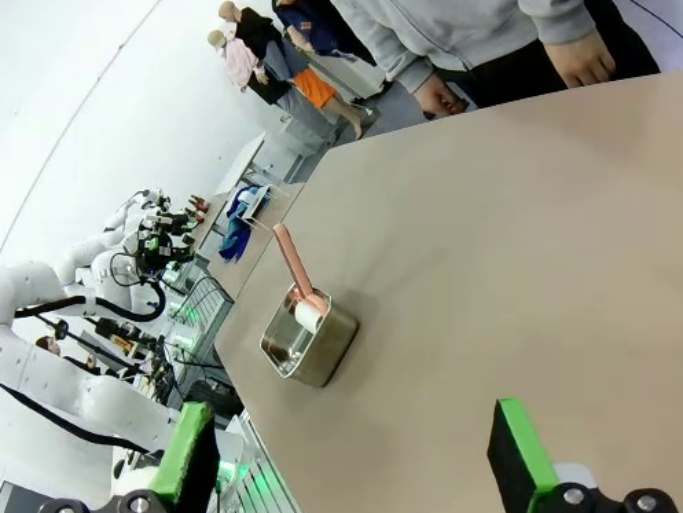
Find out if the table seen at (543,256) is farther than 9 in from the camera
Yes.
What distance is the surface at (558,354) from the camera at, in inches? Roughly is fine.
Around 15 in.
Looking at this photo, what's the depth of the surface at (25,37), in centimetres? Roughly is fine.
Around 371 cm.
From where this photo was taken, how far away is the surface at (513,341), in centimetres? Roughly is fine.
Around 42 cm.
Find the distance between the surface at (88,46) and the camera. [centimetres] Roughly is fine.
Around 396 cm.
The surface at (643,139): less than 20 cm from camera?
No.
